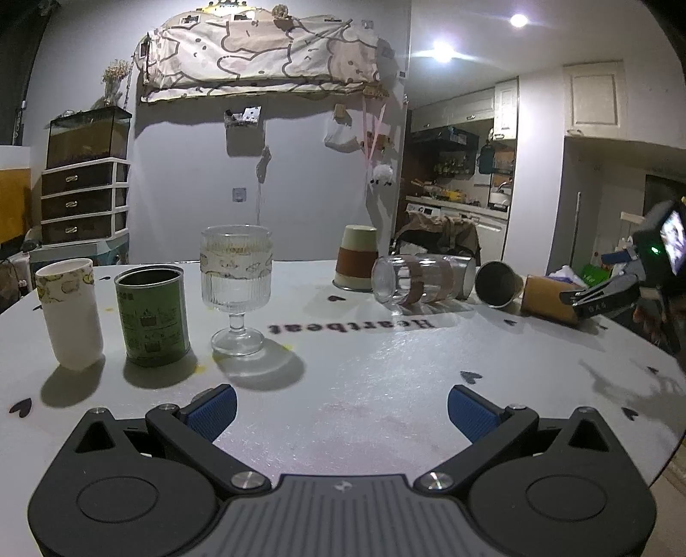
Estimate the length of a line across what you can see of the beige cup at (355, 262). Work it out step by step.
True span ≈ 10.8 cm
Edge pixels: (351, 289), (363, 225)
Span in pixels = √((363 - 351)² + (289 - 225)²) = 65 px
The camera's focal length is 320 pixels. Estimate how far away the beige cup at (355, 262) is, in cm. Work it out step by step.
Depth = focal length × true span / span in pixels = 320 × 10.8 / 65 = 53.2 cm
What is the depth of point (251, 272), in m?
0.279
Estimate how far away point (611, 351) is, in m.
0.379
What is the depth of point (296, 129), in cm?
108.6
